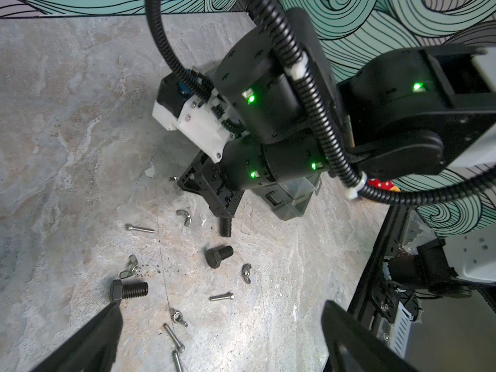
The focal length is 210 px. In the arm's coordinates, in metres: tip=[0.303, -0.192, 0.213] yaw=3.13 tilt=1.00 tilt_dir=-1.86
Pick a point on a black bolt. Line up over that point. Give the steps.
Black bolt: pixel (132, 290)
Spot straight below the gripper: (159, 304)
Offset right in the picture ~ -0.035 m
Offset up in the picture ~ 0.015 m
Picture right, in the arm's axes = (cos(yaw), sin(yaw)) = (cos(3.13), sin(3.13)) = (-1.000, 0.012)
Picture up, in the arm's axes = (-sin(yaw), cos(yaw)) = (-0.012, -1.000)
Move = offset right * picture right + offset up * picture up = -0.035 * (-1.000, 0.012) + 0.015 * (-0.012, -1.000) = (0.035, -0.015) m
Target = tip + move = (0.303, -0.192) + (0.035, -0.015) = (0.338, -0.207) m
Distance to move = sqrt(0.035**2 + (-0.015)**2) = 0.038 m
Already lined up (within 0.02 m)? 0.038 >= 0.02, so no
